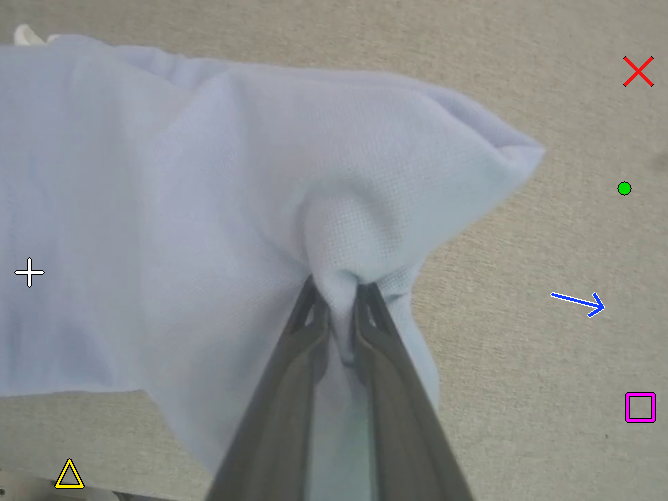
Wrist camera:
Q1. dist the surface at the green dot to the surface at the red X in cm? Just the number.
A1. 8.7

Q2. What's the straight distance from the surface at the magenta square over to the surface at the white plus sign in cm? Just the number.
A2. 38.5

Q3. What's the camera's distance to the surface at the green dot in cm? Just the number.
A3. 22.7

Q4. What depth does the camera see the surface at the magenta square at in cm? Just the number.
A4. 22.6

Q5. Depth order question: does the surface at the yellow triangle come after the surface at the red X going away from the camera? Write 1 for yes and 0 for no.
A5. 0

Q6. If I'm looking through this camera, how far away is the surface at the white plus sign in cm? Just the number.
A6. 17.7

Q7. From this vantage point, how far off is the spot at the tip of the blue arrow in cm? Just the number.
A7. 22.3

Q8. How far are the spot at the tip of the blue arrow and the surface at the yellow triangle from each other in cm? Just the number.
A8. 35.1

